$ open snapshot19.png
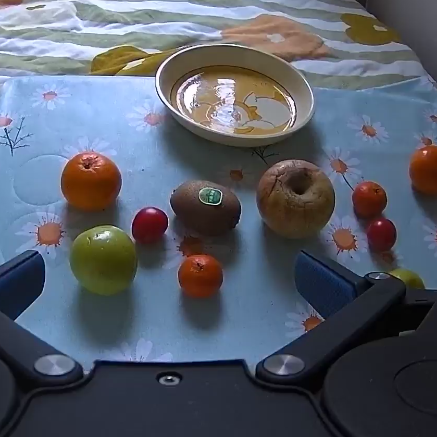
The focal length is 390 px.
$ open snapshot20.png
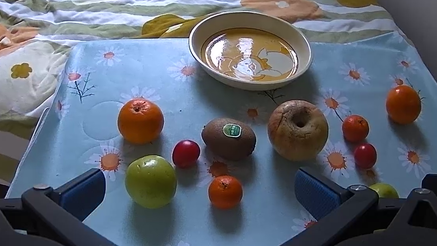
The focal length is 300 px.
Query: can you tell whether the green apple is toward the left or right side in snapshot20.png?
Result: left
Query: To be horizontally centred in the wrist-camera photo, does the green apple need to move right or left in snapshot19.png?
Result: right
